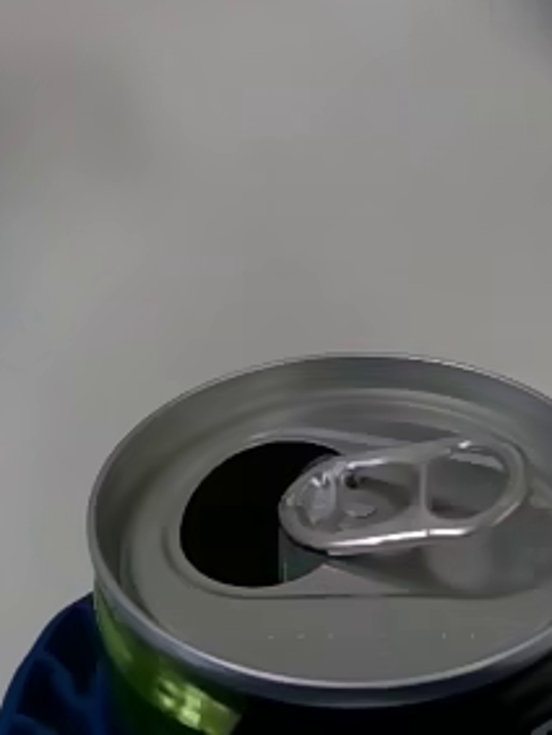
The depth of the surface at (x=100, y=215) is 0.490 m.
Taking depth into account, the surface at (x=251, y=134) and the surface at (x=131, y=50) are 0.131 m apart.
Along the camera's viewing axis, the surface at (x=61, y=546) is 0.384 m out.
The depth at the surface at (x=131, y=50) is 0.568 m.
Looking through the camera, the surface at (x=251, y=134) is about 0.480 m away.
distance from the surface at (x=29, y=217) to the surface at (x=225, y=301) is roughly 0.146 m
